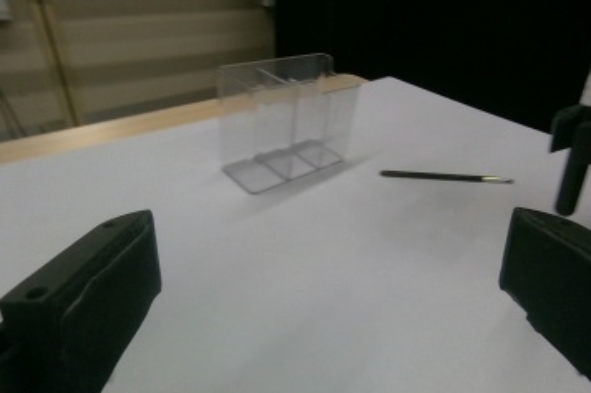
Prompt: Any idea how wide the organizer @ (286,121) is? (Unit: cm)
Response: 13.1

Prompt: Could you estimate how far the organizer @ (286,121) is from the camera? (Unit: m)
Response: 0.306

